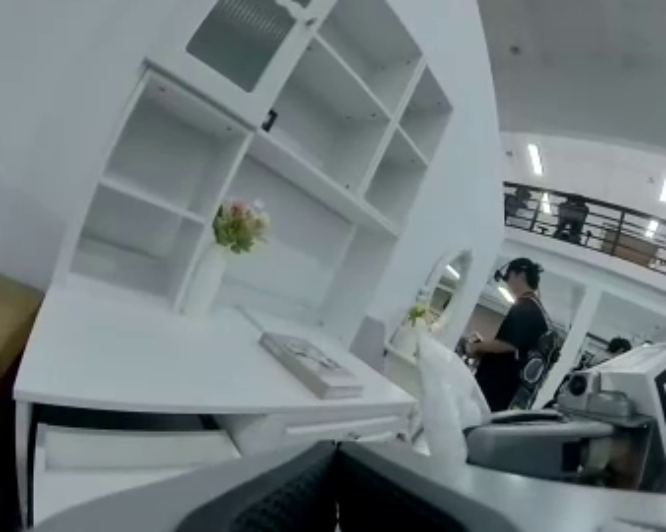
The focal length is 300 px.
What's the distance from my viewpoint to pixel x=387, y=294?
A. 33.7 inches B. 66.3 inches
B
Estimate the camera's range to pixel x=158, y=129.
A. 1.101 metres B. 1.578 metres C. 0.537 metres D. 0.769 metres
D
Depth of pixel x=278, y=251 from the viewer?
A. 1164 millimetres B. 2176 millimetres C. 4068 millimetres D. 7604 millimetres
A
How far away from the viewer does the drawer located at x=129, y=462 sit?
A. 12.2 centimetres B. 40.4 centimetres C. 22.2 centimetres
B
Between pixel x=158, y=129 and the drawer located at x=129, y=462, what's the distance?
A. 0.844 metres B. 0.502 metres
A
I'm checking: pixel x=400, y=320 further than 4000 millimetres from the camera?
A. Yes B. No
B
